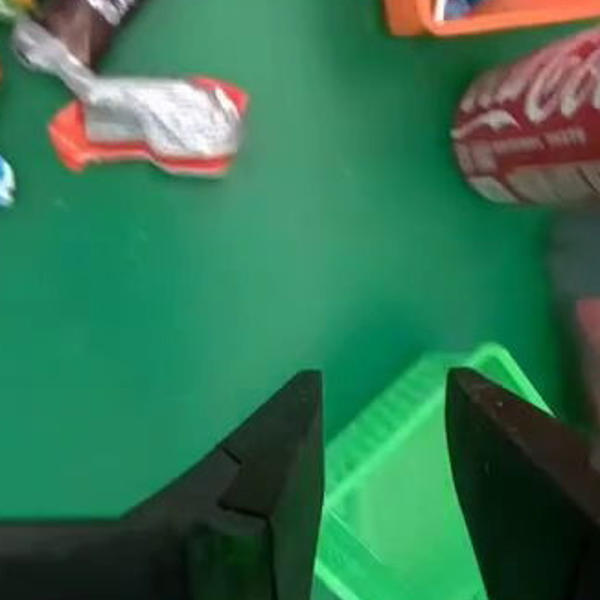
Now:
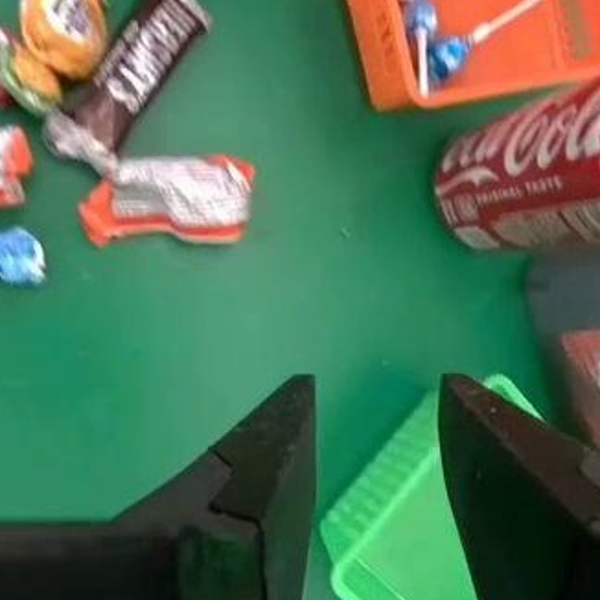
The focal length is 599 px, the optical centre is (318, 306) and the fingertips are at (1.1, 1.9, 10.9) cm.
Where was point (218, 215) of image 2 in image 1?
[201, 146]
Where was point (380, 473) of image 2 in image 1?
[372, 421]
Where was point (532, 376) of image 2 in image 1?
[540, 343]
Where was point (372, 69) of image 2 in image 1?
out of view
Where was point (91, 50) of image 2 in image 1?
out of view
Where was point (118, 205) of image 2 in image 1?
[93, 128]
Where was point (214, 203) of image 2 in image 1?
[197, 133]
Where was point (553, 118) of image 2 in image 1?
[585, 58]
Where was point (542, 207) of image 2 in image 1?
[561, 162]
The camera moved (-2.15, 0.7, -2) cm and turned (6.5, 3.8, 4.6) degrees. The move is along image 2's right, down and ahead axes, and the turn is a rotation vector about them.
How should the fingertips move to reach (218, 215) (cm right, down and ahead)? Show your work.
Same point in image 1: (201, 146)
Lens distortion: small
With the camera's turn undone = (201, 146) rotated by (-6.5, -3.8, -4.6) degrees = (153, 226)
Disparity in x = 153 − 218 = -65 px
Pixels from centre = 153 − 318 = -165 px
Depth = (focal length × move right − pixels from centre × move ahead) / disparity = (599 × (-2.15) − (-165) × (-2)) / (-65) = (-1287.85 − 330) / (-65) = -1617.85 / (-65) = 24.9 cm
Right of the camera = (x − centre x) × depth / focal length = (218 − 318) × 24.9 / 599 = -4.2 cm
Down from the camera = (y − centre y) × depth / focal length = (215 − 306) × 24.9 / 599 = -3.8 cm
From the fingertips = (right, down, depth) − fingertips = (-4.2, -3.8, 24.9) − (1.1, 1.9, 10.9) = (-5.3, -5.7, 14.0) cm
Between the fingers? no
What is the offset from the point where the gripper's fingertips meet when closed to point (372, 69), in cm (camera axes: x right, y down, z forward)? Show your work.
Same point in image 1: out of view, so can't triangulate
Estimated depth ≈ 27.1 cm
Right of the camera = (x − centre x) × depth / focal length = (372 − 318) × 27.1 / 599 = 2.4 cm
Down from the camera = (y − centre y) × depth / focal length = (69 − 306) × 27.1 / 599 = -10.7 cm
From the fingertips = (right, down, depth) − fingertips = (2.4, -10.7, 27.1) − (1.1, 1.9, 10.9) = (1.3, -12.6, 16.2) cm
Between the fingers? no
